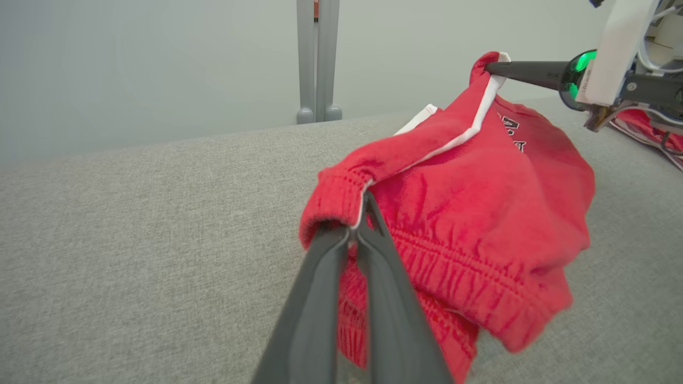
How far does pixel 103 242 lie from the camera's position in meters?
0.162

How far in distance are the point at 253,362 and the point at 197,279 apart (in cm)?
5.8

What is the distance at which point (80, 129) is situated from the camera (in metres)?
0.463

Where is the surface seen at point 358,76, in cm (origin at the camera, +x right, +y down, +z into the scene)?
(3.8, -23.8, 57.9)

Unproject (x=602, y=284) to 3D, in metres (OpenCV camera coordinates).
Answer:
(0.178, 0.070, 0.168)

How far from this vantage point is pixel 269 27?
1.510 feet

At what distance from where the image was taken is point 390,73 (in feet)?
1.965

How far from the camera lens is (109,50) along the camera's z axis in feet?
1.324

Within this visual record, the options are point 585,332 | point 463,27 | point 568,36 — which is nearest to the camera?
point 585,332

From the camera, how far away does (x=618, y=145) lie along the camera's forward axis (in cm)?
33.1

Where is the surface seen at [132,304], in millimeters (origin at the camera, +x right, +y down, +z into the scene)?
(-113, 66, 136)

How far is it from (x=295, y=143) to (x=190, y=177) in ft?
0.338

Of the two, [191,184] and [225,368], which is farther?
[191,184]

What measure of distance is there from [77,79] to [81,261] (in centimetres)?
44.5

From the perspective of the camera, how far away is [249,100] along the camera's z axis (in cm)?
53.6

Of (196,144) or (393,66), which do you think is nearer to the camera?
(196,144)

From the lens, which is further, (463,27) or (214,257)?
(463,27)

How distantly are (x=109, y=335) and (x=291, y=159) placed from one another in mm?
172

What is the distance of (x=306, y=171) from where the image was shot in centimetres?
23.1

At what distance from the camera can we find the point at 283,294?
0.147m

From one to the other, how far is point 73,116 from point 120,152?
350 mm

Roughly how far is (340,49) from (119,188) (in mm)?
463

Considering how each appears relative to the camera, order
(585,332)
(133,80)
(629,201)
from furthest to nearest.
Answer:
(133,80)
(629,201)
(585,332)
